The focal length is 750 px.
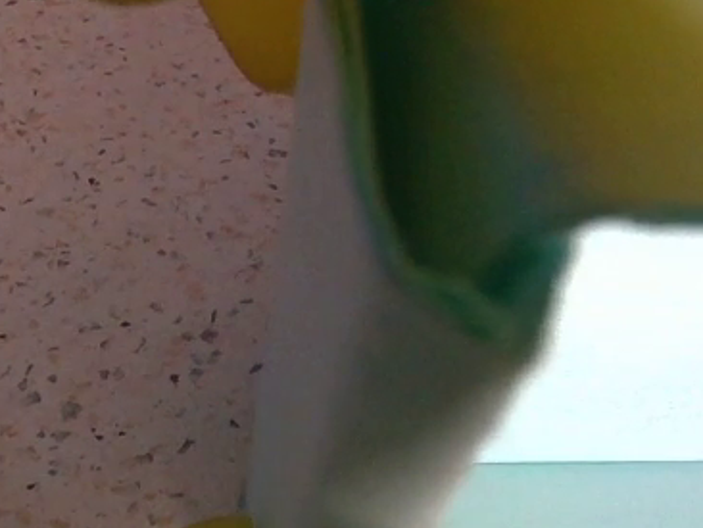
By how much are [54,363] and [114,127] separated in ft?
0.234

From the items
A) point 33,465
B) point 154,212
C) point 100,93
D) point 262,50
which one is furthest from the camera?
point 100,93

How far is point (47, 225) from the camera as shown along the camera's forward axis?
0.502 feet

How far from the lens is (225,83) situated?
200mm

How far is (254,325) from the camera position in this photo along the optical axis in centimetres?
14.5

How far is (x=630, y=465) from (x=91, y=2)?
0.188 meters

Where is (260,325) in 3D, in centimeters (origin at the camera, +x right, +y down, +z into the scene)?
(-1.8, 1.2, 14.5)

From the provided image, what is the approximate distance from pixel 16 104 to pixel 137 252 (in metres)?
0.060

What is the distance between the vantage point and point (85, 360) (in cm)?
13.2

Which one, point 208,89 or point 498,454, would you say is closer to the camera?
point 498,454

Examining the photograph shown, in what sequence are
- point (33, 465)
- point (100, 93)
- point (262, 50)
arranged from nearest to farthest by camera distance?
point (262, 50), point (33, 465), point (100, 93)

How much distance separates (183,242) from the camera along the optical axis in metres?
0.157

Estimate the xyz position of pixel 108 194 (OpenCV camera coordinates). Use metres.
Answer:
(-0.054, -0.015, 0.162)

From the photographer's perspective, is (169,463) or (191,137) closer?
(169,463)

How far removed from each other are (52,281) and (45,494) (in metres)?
0.046

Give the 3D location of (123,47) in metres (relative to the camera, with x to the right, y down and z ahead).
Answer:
(-0.063, -0.060, 0.204)

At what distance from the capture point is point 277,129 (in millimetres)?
190

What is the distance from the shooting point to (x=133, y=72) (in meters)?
0.197

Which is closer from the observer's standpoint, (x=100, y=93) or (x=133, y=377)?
(x=133, y=377)

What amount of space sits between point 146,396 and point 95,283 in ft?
0.095

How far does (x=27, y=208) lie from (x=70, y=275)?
2.2 cm

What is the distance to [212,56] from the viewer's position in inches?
8.19

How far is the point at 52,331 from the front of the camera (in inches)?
5.31
